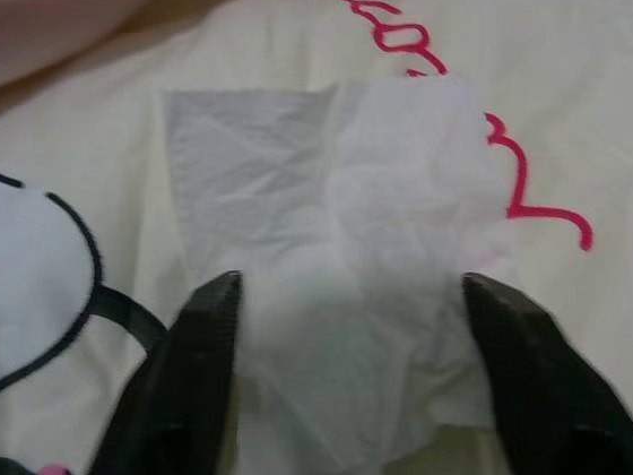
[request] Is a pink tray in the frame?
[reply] No.
